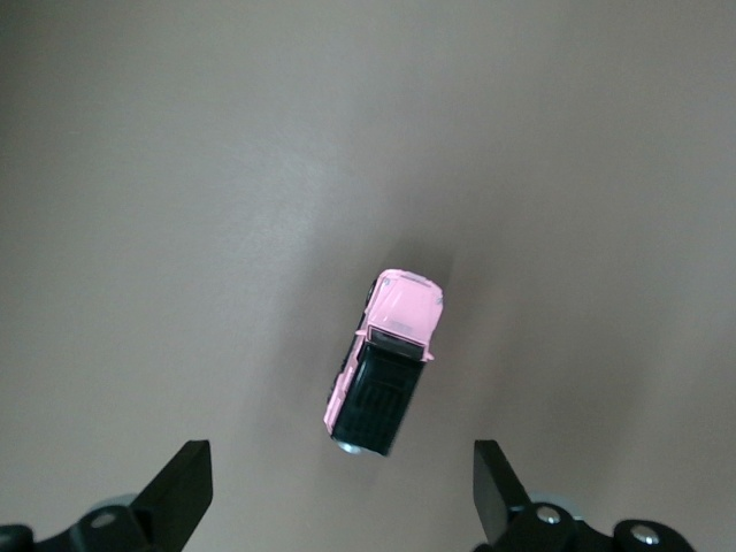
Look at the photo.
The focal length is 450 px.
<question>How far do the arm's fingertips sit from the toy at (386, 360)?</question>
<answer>It measures 4.4 inches.</answer>
